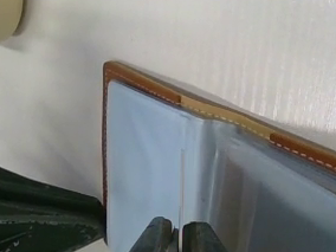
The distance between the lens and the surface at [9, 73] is 30.9 centimeters.
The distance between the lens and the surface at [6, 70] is 31.2 centimeters.
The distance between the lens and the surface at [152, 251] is 10.2 centimeters.
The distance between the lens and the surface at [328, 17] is 13.2 centimeters.
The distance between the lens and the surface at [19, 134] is 31.9 centimeters.
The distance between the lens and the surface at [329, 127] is 13.9 centimeters.
